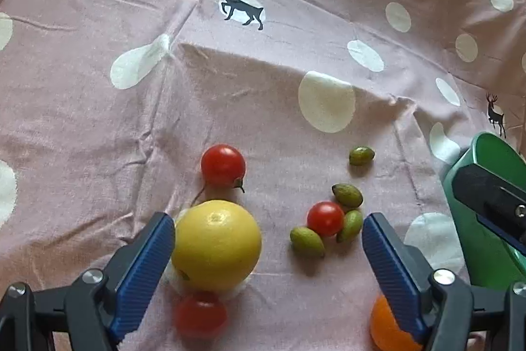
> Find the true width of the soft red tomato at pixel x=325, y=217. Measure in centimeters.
Maybe 2.8 cm.
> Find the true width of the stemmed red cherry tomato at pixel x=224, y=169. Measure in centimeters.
Maybe 3.2 cm.
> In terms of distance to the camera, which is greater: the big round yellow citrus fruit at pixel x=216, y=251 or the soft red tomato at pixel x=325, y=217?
The soft red tomato is the farther one.
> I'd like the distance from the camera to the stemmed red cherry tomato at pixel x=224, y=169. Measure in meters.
Around 0.204 m.
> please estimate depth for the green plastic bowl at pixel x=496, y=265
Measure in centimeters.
The green plastic bowl at pixel x=496, y=265 sits about 19.1 cm away.
